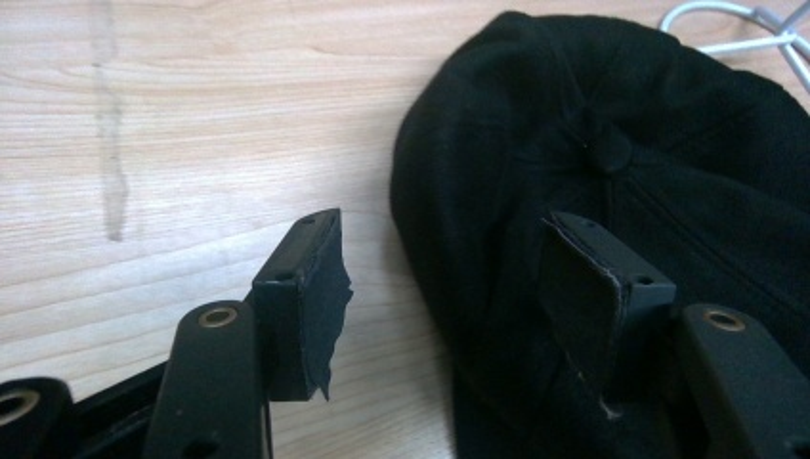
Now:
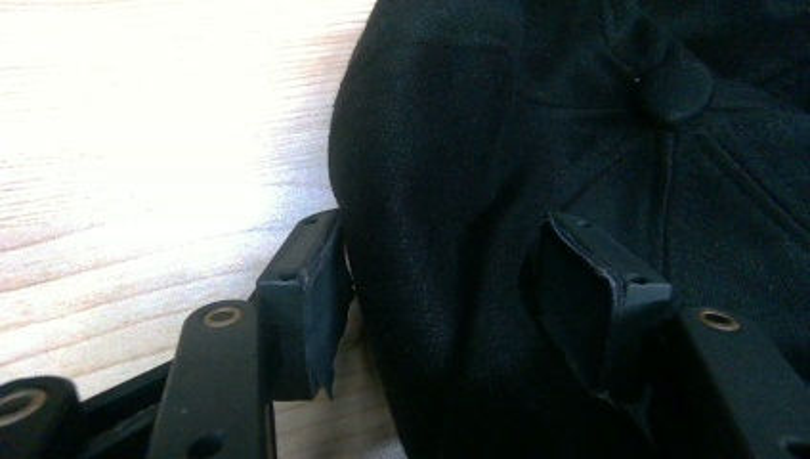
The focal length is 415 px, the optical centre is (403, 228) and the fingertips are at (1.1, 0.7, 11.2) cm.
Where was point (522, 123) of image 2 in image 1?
[512, 173]
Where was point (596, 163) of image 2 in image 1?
[563, 201]
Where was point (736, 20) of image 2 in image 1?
[646, 108]
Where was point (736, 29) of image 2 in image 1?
[647, 114]
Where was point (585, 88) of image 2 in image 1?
[552, 151]
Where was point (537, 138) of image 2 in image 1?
[522, 184]
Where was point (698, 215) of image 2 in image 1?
[632, 235]
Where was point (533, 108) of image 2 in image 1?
[519, 164]
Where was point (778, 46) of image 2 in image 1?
[677, 125]
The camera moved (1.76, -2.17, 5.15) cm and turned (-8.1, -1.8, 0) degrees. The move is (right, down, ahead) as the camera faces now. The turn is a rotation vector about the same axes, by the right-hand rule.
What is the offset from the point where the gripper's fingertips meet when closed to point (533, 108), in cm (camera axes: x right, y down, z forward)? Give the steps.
Same point in image 1: (519, 164)
Lens distortion: small
Corrected for the turn = (519, 164) rotated by (8.1, 1.8, 0) degrees = (537, 101)
Shift in y = 101 - 108 = -7 px, too small to triangulate
Depth by eye: about 14.5 cm
Right of the camera = (x - centre x) * depth / focal length = (533 - 403) * 14.5 / 415 = 4.5 cm
Down from the camera = (y - centre y) * depth / focal length = (108 - 228) * 14.5 / 415 = -4.2 cm
From the fingertips = (right, down, depth) - fingertips = (4.5, -4.2, 14.5) - (1.1, 0.7, 11.2) = (3.4, -4.9, 3.3) cm
Between the fingers? no
